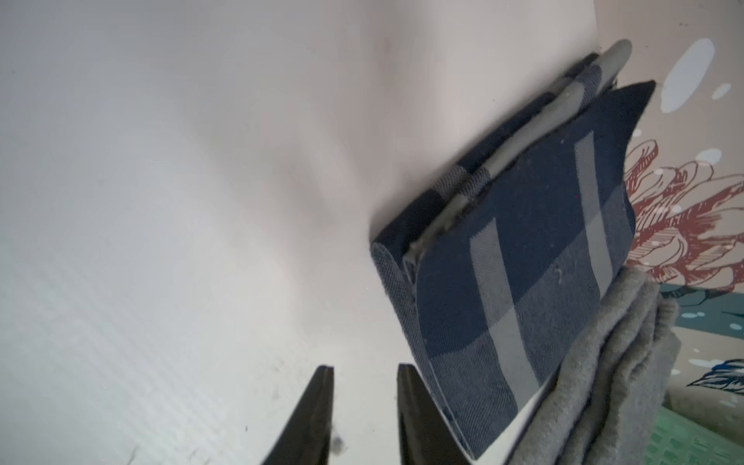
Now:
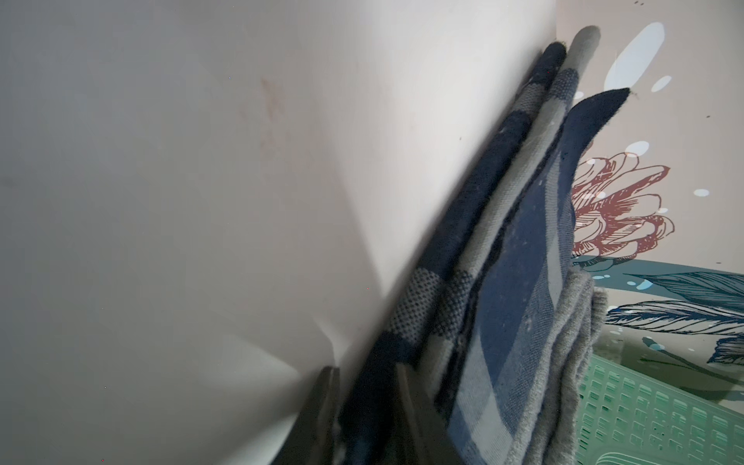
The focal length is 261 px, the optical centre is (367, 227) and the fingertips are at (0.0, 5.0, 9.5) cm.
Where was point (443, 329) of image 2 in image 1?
[463, 190]
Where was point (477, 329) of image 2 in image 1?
[493, 218]
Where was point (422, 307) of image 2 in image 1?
[451, 181]
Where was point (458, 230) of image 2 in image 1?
[483, 148]
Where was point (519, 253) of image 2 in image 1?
[540, 188]
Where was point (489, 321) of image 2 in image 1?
[508, 228]
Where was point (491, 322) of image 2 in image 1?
[510, 232]
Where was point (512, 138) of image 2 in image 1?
[536, 104]
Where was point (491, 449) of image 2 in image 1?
[512, 371]
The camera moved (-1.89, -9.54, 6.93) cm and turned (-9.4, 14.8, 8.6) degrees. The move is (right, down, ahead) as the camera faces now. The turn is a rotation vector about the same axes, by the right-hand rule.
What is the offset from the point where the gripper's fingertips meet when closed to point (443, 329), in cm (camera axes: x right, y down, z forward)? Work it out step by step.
Match in image 1: (463, 190)
Lens distortion: small
With the camera's turn undone = (463, 190) rotated by (9.4, -14.8, -8.6) degrees = (384, 139)
Shift in y = 139 − 329 = -190 px
Pixels from centre = 139 − 227 = -88 px
Depth = (focal length × move down − pixels from centre × move ahead) ÷ shift = (261 × (-9.54) − (-88) × 6.93) ÷ (-190) = (-2489.94 − (-609.84)) ÷ (-190) = -1880.1 ÷ (-190) = 9.9 cm
Right of the camera ≈ 2.9 cm
Down from the camera ≈ 3.6 cm
From the fingertips = (right, down, depth) − fingertips = (2.9, 3.6, 9.9) − (0.0, 5.0, 9.5) = (2.9, -1.4, 0.4) cm
Is that point where the fingertips would close? maybe
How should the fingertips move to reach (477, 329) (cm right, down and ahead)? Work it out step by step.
Match in image 1: (493, 218)
Lens distortion: small
With the camera's turn undone = (493, 218) rotated by (9.4, -14.8, -8.6) degrees = (414, 164)
Shift in y = 164 − 329 = -165 px
Pixels from centre = 164 − 227 = -63 px
Depth = (focal length × move down − pixels from centre × move ahead) ÷ shift = (261 × (-9.54) − (-63) × 6.93) ÷ (-165) = (-2489.94 − (-436.59)) ÷ (-165) = -2053.35 ÷ (-165) = 12.4 cm
Right of the camera ≈ 5.2 cm
Down from the camera ≈ 4.5 cm
From the fingertips = (right, down, depth) − fingertips = (5.2, 4.5, 12.4) − (0.0, 5.0, 9.5) = (5.2, -0.5, 2.9) cm
Is that point where the fingertips would close? no
